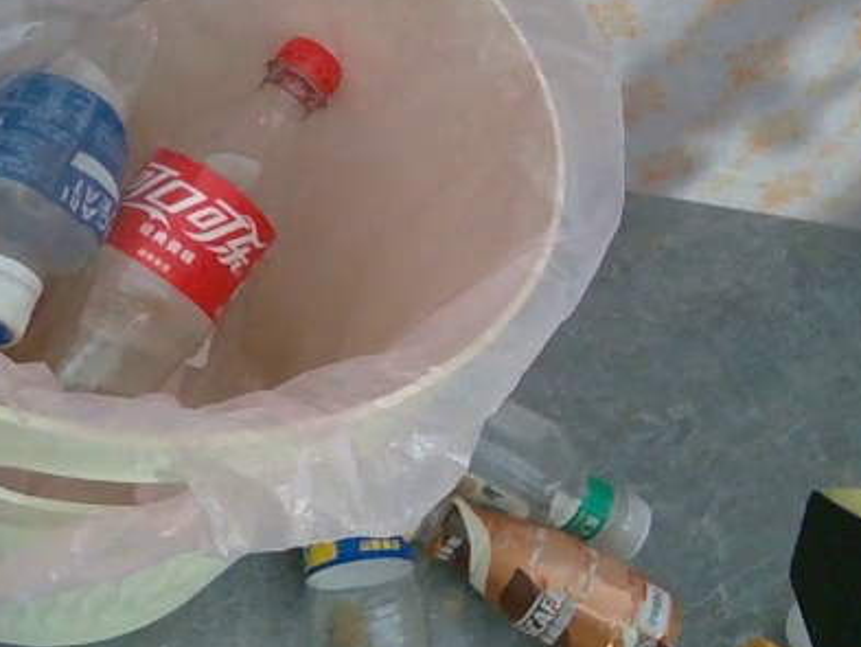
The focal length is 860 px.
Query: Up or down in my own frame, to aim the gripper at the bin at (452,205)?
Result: down
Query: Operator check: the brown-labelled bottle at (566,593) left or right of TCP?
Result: right
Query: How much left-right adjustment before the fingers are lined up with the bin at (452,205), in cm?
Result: right 3.2
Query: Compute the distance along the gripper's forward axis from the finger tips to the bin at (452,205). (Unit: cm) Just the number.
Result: 23.8
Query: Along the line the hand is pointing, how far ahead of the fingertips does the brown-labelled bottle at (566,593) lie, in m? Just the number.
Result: 0.258
